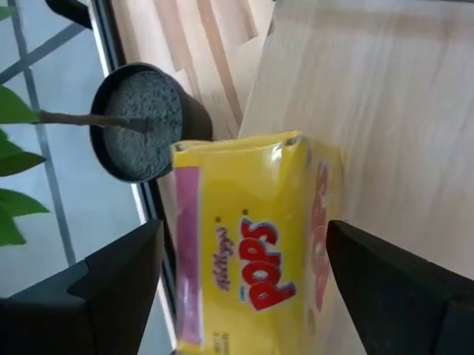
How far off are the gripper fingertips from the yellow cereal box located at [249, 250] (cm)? 2.4 centimeters
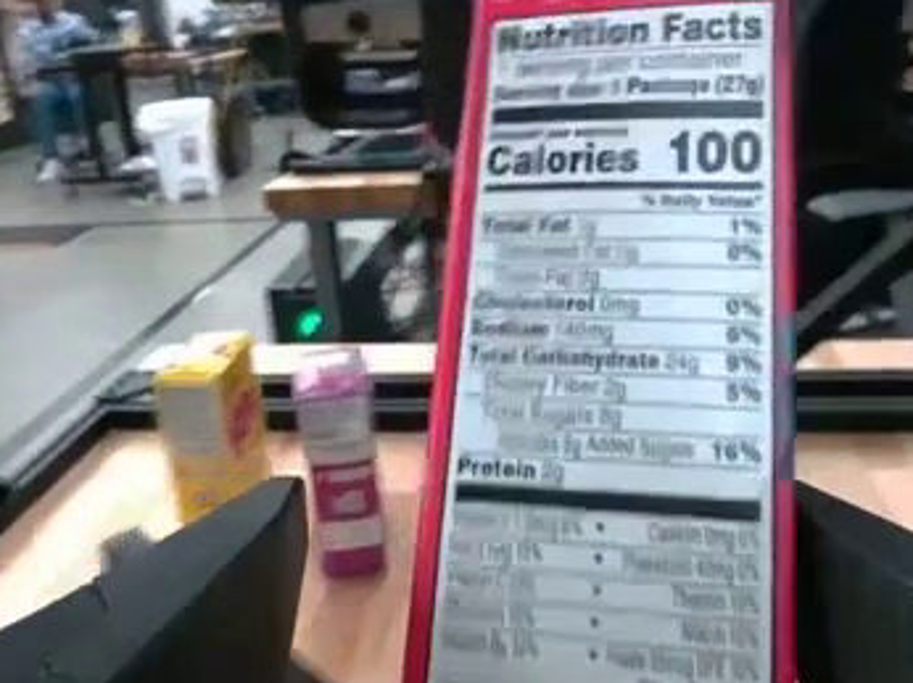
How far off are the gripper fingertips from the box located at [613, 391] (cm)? 2.1 centimeters
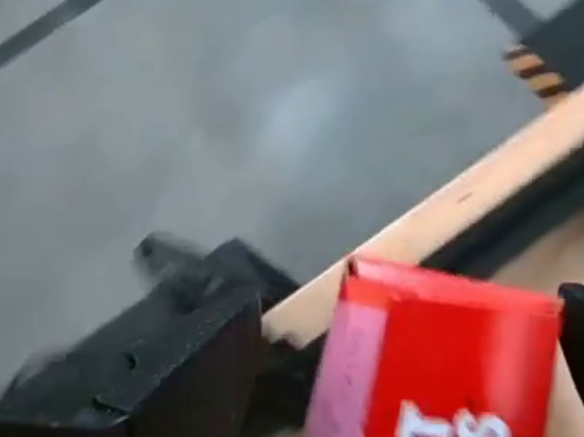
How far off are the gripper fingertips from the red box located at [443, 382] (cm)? 1.9 centimeters
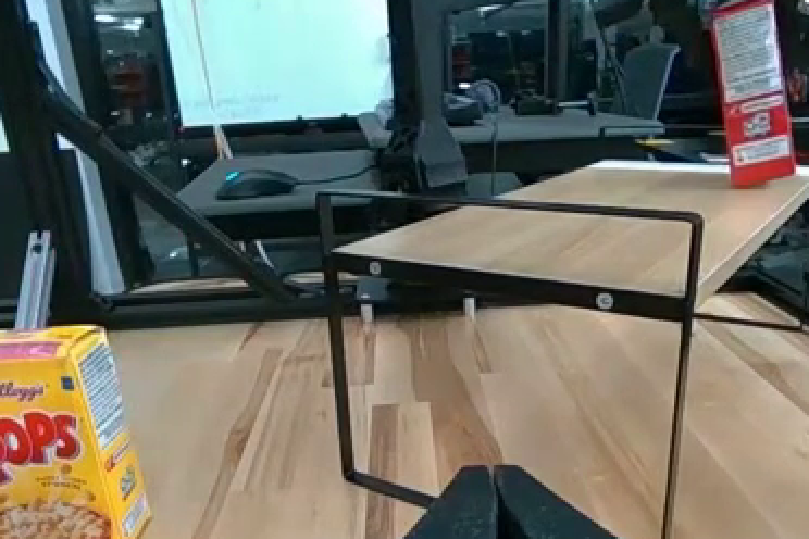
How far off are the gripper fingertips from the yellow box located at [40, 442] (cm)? 31.9 centimeters
